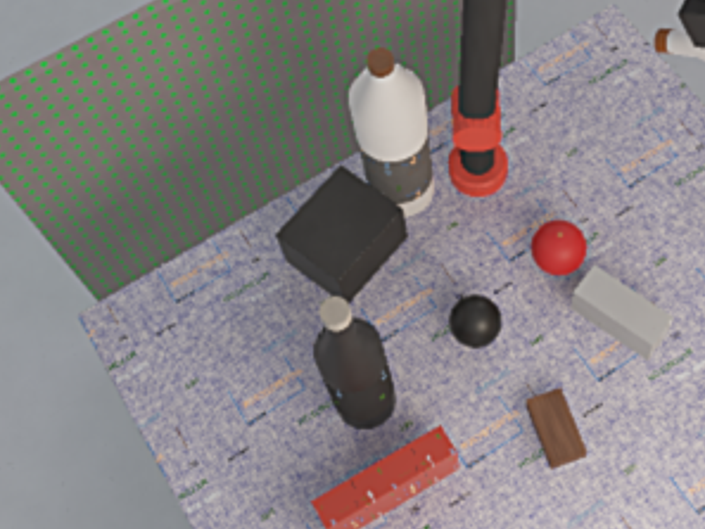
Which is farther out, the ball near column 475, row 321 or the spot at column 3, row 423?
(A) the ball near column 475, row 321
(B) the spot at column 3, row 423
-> B
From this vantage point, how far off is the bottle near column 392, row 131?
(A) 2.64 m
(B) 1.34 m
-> B
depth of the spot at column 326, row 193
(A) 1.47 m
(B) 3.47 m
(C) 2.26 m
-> A
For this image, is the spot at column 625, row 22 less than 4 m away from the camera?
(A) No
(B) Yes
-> B
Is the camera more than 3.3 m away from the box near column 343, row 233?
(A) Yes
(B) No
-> B
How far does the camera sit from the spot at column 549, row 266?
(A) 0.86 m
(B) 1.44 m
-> B
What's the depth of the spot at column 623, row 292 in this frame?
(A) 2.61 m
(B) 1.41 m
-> B
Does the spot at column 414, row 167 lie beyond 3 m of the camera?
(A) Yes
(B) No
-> B
